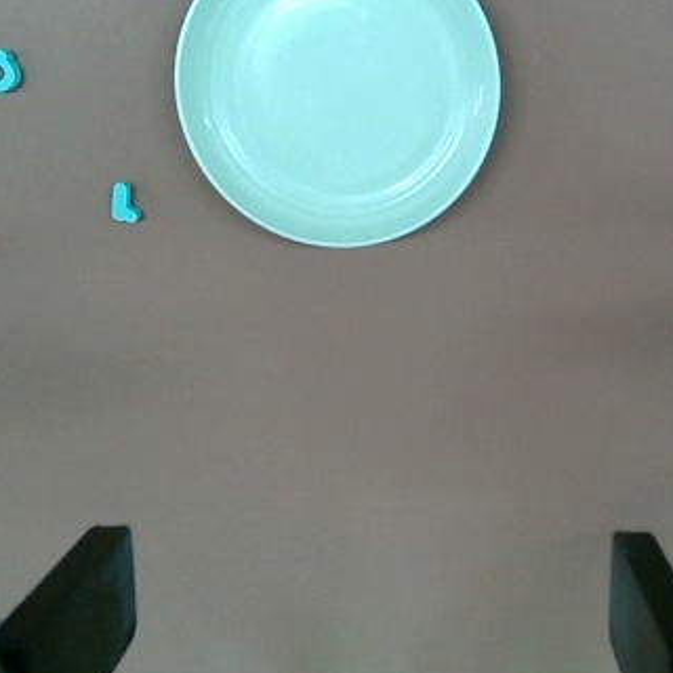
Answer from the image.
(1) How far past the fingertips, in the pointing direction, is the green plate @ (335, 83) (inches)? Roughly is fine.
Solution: 15 in.
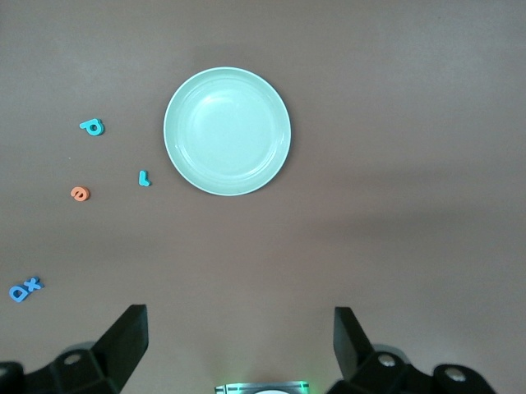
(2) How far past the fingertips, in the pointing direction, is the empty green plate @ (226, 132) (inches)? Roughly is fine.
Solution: 15 in.
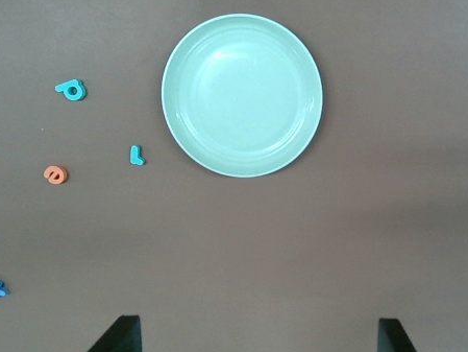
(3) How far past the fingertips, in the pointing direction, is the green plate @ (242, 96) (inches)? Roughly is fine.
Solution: 15 in.
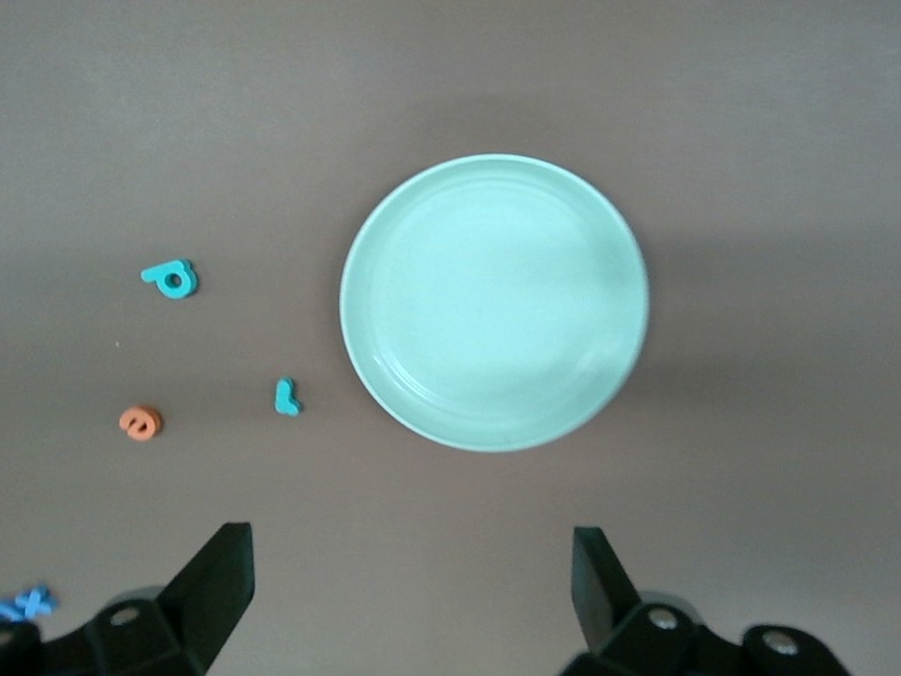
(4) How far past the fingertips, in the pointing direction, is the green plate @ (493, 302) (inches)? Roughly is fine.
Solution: 9 in.
